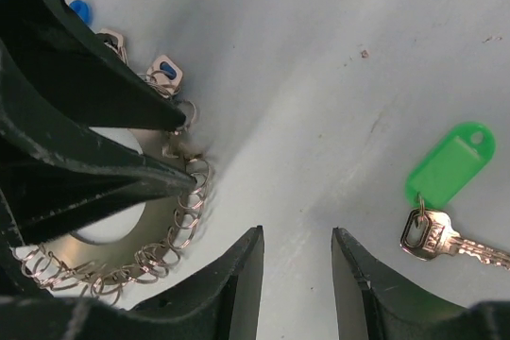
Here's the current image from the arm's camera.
Is the breadth of the green tag smaller than 1cm? Write 1 for yes and 0 for no.
=> 0
At what distance from the camera does the green tag appear, in centimetres? Roughly is fine. Number only.
=> 17
Give the true size of the green tag along its longest axis. Use centimetres. Roughly is fine. Number only.
=> 5
